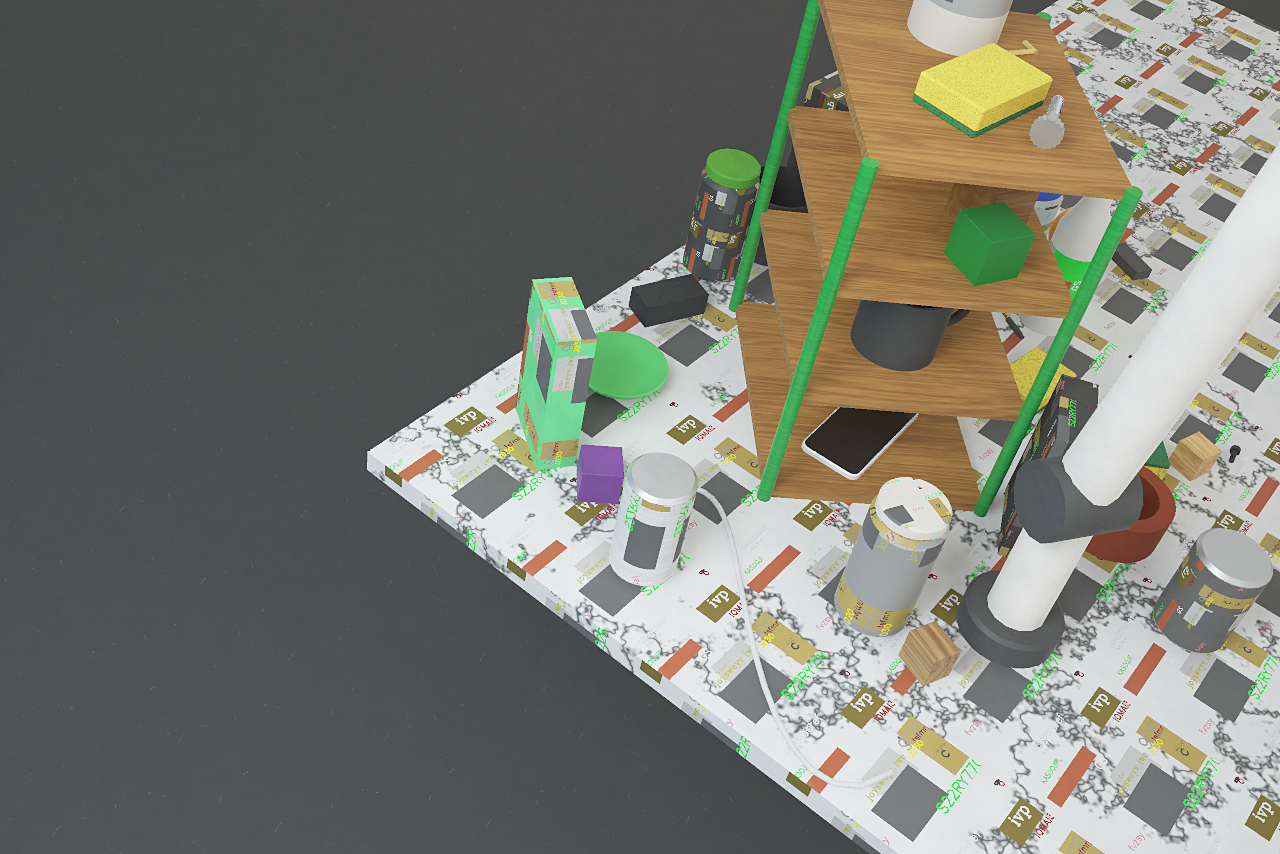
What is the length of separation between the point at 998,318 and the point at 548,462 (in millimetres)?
638

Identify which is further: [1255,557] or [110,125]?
[110,125]

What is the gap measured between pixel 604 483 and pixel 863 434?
30.6cm

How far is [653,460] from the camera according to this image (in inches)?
50.97

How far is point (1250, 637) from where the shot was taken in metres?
1.423

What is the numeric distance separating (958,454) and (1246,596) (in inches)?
12.94

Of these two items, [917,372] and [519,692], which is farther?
[519,692]

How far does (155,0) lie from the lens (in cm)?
315.0

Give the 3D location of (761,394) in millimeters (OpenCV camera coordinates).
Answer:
(133, -36, 1552)

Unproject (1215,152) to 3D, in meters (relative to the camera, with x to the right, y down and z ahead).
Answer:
(0.860, -0.410, 2.120)

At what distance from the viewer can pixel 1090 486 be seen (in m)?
1.194

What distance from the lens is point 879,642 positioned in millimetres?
1342

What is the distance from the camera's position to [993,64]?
4.161 feet

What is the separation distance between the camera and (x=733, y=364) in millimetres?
1597

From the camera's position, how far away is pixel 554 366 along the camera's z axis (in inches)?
52.54

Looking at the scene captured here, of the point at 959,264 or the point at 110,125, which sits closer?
the point at 959,264

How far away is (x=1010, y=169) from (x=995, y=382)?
0.281 meters

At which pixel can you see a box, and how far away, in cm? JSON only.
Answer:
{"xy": [554, 372], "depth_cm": 134.0}
